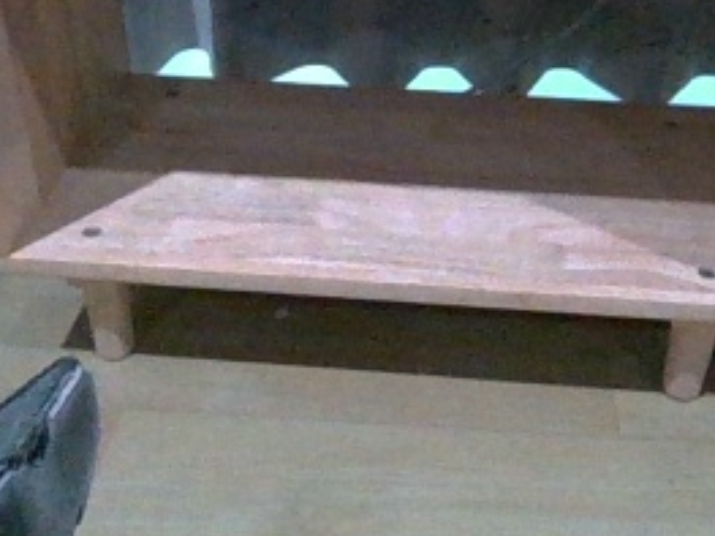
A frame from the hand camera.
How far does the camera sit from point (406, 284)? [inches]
Point (406, 284) sits about 30.0 inches away.
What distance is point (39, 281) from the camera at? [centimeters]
93.1 centimeters or so.
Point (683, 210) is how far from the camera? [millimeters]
Roughly 816 millimeters.
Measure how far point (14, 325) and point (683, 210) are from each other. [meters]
roughly 0.538 meters
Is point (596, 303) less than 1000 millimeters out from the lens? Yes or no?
Yes
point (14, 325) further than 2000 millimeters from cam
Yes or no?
No
